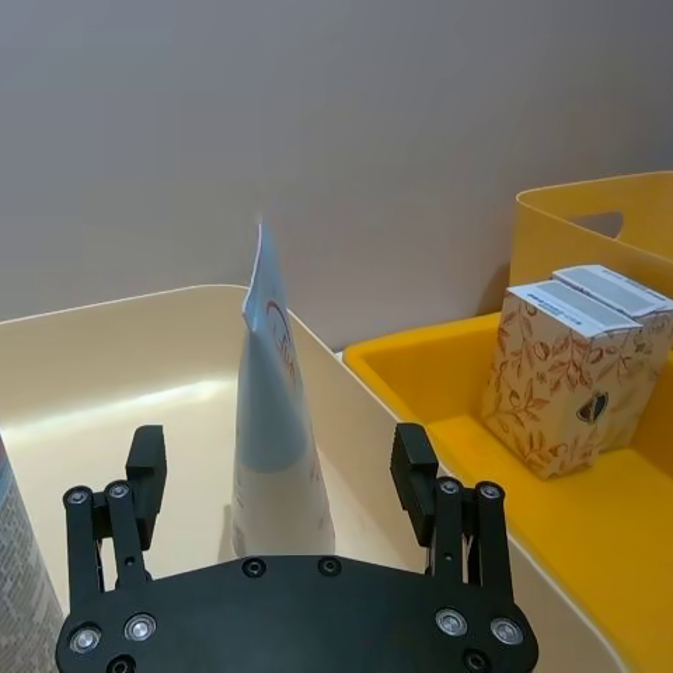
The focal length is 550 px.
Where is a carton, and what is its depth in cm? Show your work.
Pixel: (560, 377)
Edge pixels: (526, 463), (585, 295)
Size in the image = √((585 - 526)² + (463 - 295)²) = 178 px
Real size ≈ 10.4 cm
Distance from the camera = focal length × real size / size in the image = 550 × 10.4 / 178 = 32.1 cm
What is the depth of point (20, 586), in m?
0.180
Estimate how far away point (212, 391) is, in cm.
41.1
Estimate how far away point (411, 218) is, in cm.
43.6
